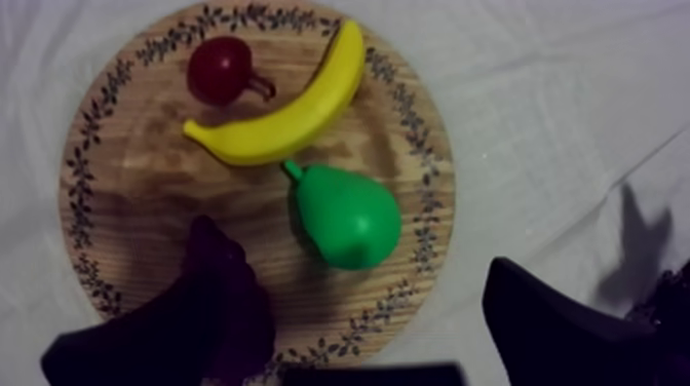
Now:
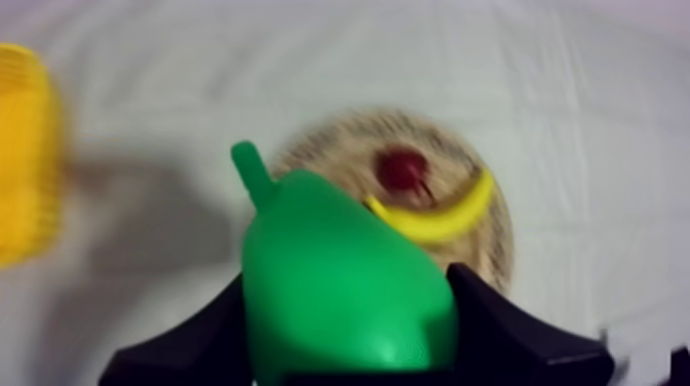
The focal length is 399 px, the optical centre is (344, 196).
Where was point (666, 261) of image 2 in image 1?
[667, 72]
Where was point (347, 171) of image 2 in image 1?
[156, 108]
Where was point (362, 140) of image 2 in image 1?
[161, 61]
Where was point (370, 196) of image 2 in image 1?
[188, 122]
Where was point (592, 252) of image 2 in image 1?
[566, 84]
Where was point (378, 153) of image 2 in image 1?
[187, 67]
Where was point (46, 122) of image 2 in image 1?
out of view
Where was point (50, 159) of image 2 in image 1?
out of view
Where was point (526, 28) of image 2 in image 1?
out of view
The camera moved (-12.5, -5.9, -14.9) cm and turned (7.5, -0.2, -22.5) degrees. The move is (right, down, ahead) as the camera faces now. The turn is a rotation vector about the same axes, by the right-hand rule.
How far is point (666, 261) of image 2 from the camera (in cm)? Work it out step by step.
Match in image 1: (667, 72)
Lens distortion: too large to triangulate
Estimated depth ≈ 58.0 cm
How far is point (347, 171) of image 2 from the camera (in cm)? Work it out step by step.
Match in image 1: (156, 108)
Lens distortion: too large to triangulate
Estimated depth ≈ 45.3 cm
